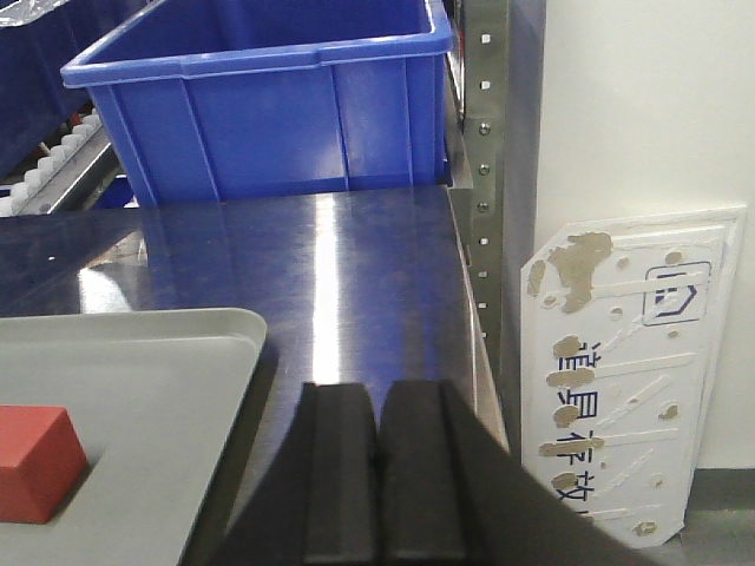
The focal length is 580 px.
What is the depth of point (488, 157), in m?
0.702
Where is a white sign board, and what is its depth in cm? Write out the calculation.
Position in the image: (625, 355)
Edges: (521, 345), (711, 381)
Size in pixels = √((711 - 521)² + (381 - 345)²) = 193 px
Actual size ≈ 31.2 cm
Depth = focal length · actual size / size in pixels = 580 · 31.2 / 193 = 93.8 cm
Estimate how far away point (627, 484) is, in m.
0.990
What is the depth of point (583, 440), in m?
0.948
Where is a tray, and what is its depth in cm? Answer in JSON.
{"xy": [119, 413], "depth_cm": 32.3}
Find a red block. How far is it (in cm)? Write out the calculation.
Position in the image: (35, 461)
Edges: (44, 406), (44, 522)
Size in pixels = 522 - 406 = 116 px
Actual size ≈ 5.1 cm
Depth = focal length · actual size / size in pixels = 580 · 5.1 / 116 = 25.5 cm
